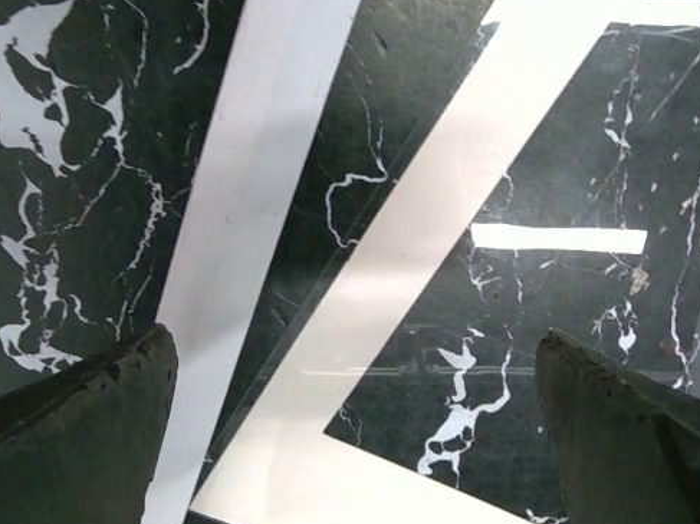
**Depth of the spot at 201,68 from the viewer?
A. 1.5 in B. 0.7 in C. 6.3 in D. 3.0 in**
C

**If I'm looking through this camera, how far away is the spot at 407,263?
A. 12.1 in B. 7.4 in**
B

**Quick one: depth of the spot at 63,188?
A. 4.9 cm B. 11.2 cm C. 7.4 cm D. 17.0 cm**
D

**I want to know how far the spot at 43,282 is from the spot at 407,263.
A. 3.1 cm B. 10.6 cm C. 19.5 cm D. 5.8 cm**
B

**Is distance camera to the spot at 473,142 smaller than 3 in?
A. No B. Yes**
A

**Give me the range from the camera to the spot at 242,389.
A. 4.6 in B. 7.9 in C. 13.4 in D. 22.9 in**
B

